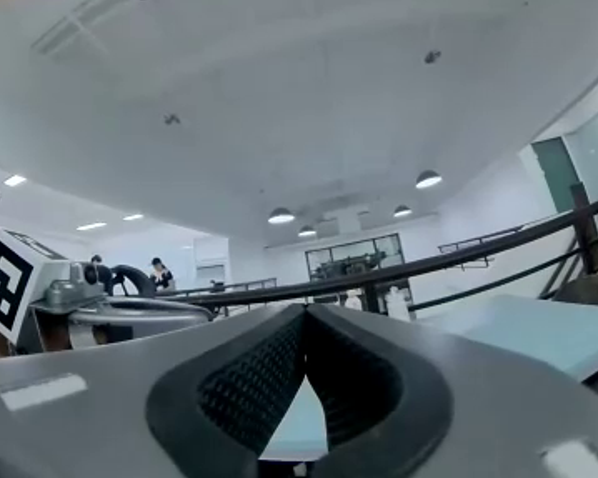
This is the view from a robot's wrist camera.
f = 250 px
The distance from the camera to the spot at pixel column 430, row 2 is 73.6 inches.
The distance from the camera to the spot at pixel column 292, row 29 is 84.8 inches.
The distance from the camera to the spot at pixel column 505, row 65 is 102.1 inches.
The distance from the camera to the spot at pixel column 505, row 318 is 32.1 inches.
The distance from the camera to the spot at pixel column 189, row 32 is 76.7 inches.
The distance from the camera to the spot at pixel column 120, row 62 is 80.4 inches.
